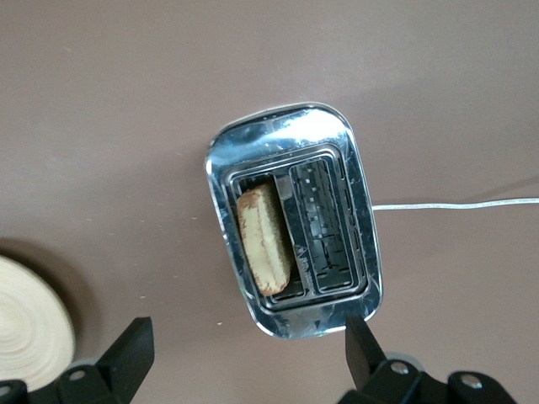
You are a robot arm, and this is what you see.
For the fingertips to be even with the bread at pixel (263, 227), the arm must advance 14.5 cm.
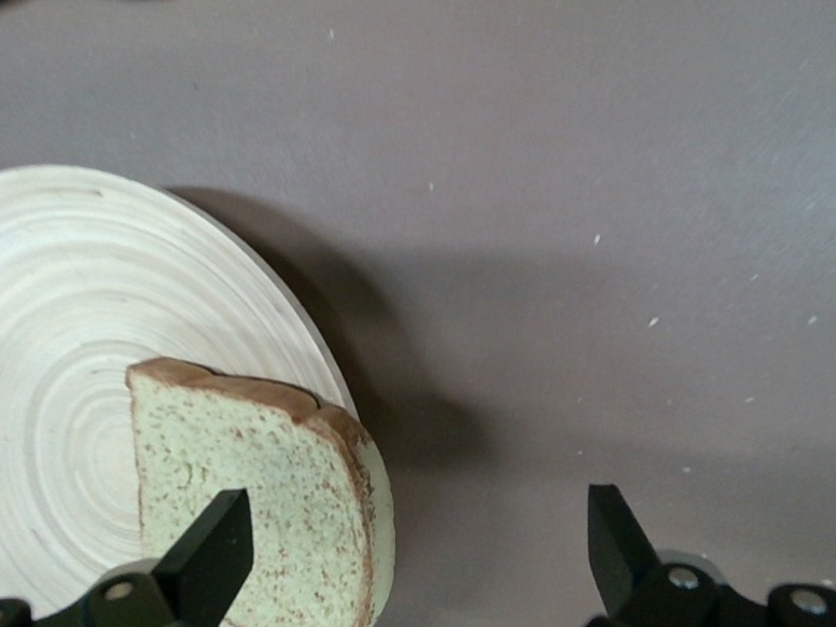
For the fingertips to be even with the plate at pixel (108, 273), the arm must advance 11.8 cm.
